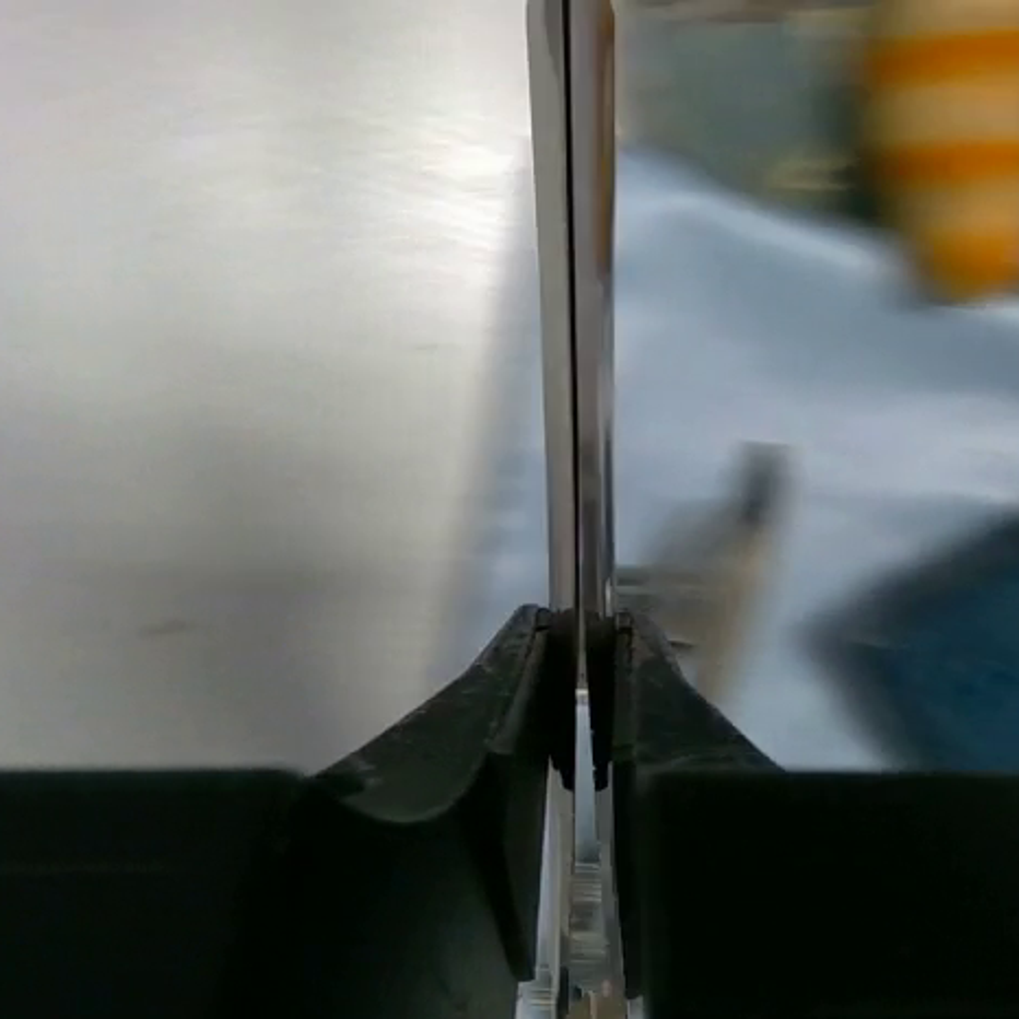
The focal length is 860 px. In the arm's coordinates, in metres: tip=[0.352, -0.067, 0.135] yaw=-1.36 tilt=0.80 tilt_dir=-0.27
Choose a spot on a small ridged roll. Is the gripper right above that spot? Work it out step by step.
Small ridged roll: pixel (965, 136)
Spot straight below the gripper: (434, 519)
Error right in the picture ~ 0.144 m
Error up in the picture ~ 0.109 m
Picture right, in the arm's axes = (cos(yaw), sin(yaw)) = (cos(-1.36), sin(-1.36)) = (0.209, -0.978)
Picture up, in the arm's axes = (-sin(yaw), cos(yaw)) = (0.978, 0.209)
Move = error right * picture right + error up * picture up = 0.144 * (0.209, -0.978) + 0.109 * (0.978, 0.209) = (0.137, -0.118) m
Target = tip + move = (0.352, -0.067) + (0.137, -0.118) = (0.489, -0.185) m
Distance to move = sqrt(0.137**2 + (-0.118)**2) = 0.181 m
Lined up (within 0.02 m)? 0.181 >= 0.02, so no
